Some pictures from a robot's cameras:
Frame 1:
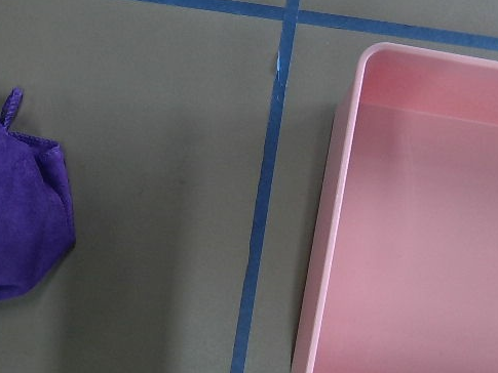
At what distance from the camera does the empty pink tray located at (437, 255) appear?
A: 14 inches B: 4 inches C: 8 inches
A
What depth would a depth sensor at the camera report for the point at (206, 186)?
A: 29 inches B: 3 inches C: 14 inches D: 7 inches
C
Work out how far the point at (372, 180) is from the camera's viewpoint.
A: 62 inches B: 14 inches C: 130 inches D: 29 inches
B
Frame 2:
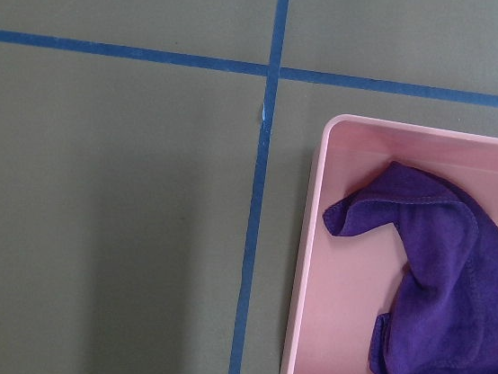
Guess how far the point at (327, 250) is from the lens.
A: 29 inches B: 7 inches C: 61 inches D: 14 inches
D
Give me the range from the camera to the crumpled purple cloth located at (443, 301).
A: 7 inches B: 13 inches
B
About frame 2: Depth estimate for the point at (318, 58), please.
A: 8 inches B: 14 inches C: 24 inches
B
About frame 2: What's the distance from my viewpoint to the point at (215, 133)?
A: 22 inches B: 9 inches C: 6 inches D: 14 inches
D
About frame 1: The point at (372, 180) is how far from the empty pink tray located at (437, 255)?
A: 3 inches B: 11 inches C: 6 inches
A
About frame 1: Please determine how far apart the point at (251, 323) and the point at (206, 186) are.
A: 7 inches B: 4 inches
B
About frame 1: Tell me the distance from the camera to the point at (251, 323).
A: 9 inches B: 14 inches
B
